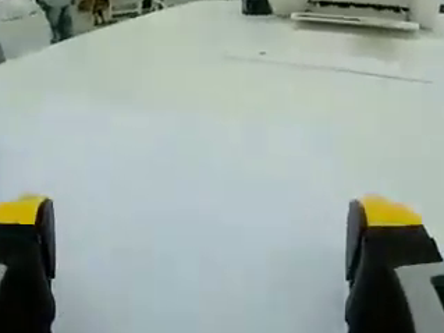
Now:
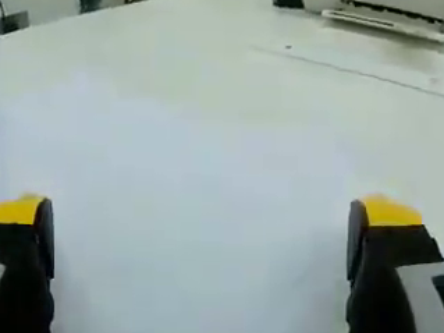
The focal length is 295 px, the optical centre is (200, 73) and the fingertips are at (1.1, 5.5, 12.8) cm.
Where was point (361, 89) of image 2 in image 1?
[336, 86]
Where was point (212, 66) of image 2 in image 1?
[195, 78]
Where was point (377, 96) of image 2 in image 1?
[352, 91]
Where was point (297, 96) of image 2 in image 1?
[277, 97]
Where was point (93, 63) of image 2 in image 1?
[83, 87]
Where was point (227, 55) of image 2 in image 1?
[207, 66]
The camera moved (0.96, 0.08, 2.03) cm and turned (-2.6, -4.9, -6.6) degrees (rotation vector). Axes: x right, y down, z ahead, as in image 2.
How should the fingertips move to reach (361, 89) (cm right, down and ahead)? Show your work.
Same point in image 1: (336, 86)
Lens distortion: too large to triangulate
Depth ≈ 25.5 cm
Right of the camera ≈ 15.6 cm
Down from the camera ≈ 1.6 cm
From the fingertips = (right, down, depth) − fingertips = (15.6, 1.6, 25.5) − (1.1, 5.5, 12.8) = (14.5, -3.9, 12.7) cm
Would the fingertips close on that exact spot? no
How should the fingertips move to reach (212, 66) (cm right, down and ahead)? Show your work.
Same point in image 1: (195, 78)
Lens distortion: small
With the camera's turn undone = (195, 78) rotated by (2.6, 4.9, 6.6) degrees = (220, 65)
Parallax in x = 220 − 212 = 8 px, too small to triangulate
Depth ≈ 32.4 cm
Right of the camera = (x − centre x) × depth / focal length = (212 − 200) × 32.4 / 295 = 1.3 cm
Down from the camera = (y − centre y) × depth / focal length = (66 − 73) × 32.4 / 295 = -0.8 cm
From the fingertips = (right, down, depth) − fingertips = (1.3, -0.8, 32.4) − (1.1, 5.5, 12.8) = (0.2, -6.3, 19.6) cm
Would the fingertips close on that exact spot? no
